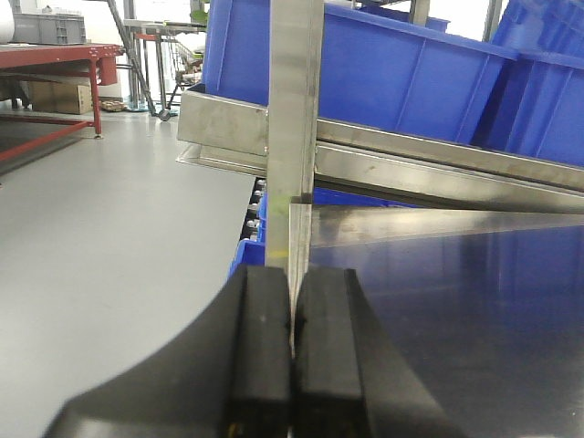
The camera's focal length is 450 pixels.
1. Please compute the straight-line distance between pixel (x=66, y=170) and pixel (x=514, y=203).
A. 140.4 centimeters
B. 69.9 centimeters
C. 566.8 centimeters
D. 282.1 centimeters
D
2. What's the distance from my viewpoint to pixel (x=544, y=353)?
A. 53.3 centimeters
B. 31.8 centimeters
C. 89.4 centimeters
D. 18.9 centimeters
B
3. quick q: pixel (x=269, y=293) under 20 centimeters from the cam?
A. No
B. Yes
B
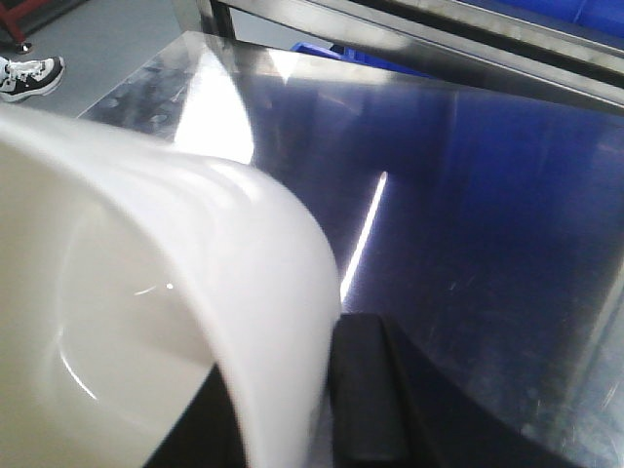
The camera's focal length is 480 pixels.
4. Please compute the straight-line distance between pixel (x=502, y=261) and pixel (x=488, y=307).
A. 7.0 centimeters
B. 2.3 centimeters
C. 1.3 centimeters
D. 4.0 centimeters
D
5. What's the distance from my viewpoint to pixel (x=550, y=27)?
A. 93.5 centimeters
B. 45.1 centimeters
B
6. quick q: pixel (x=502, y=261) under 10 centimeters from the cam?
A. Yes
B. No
B
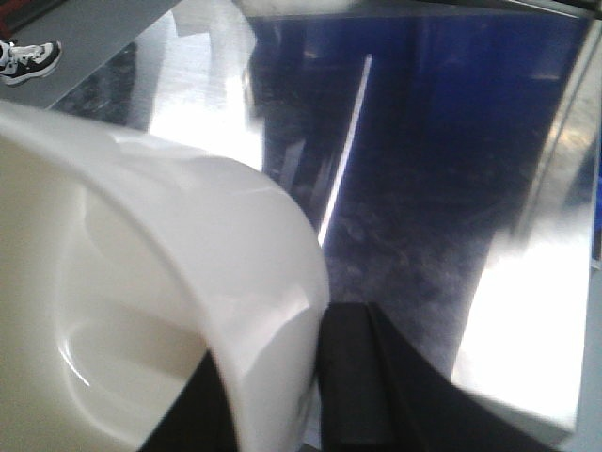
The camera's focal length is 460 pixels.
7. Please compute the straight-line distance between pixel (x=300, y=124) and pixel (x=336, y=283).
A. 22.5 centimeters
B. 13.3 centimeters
A
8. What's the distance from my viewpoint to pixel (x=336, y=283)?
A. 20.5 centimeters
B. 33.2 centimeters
B
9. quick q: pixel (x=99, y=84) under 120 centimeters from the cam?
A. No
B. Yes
B
